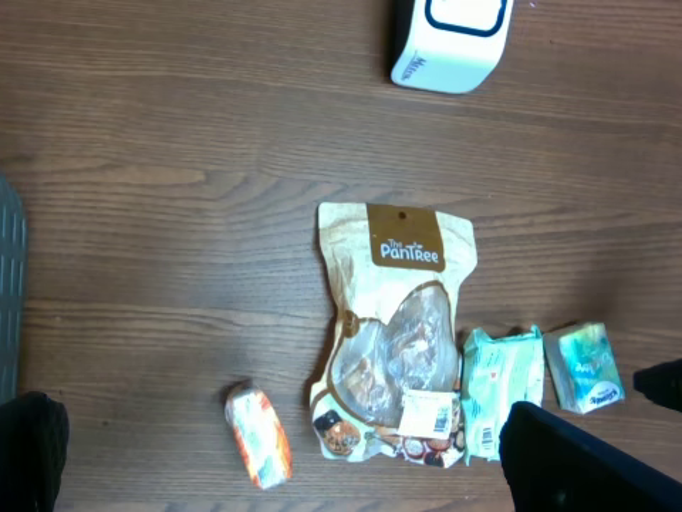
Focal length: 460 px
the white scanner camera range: 39.5 centimeters
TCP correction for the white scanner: 14.7 centimeters to the right and 7.4 centimeters up
